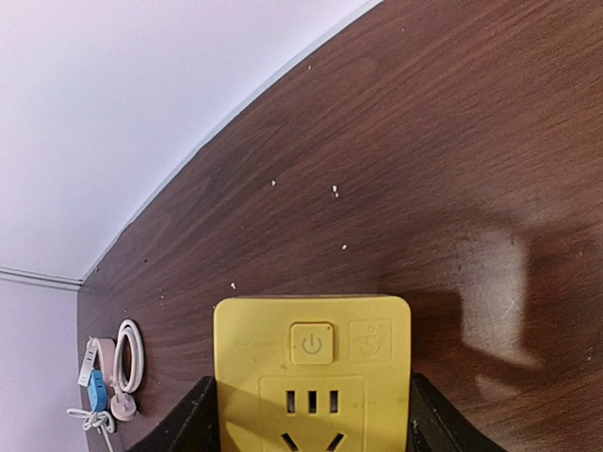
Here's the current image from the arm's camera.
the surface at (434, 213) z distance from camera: 6.0 in
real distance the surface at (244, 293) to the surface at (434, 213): 5.9 in
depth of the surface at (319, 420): 3.2 in
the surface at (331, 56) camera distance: 8.9 in
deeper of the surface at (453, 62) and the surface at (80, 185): The surface at (80, 185)
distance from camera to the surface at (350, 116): 7.9 in
